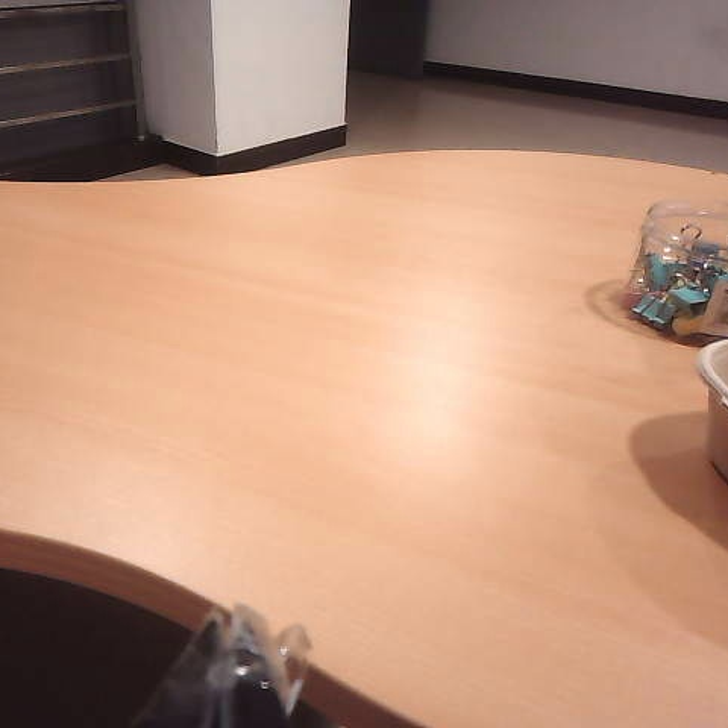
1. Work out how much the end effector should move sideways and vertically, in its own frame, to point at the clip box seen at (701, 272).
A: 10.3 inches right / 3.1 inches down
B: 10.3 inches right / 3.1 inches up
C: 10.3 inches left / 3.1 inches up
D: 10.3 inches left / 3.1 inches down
A
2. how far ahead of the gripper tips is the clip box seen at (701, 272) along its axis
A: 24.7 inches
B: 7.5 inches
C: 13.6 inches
C
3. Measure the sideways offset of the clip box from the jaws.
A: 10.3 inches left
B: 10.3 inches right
B
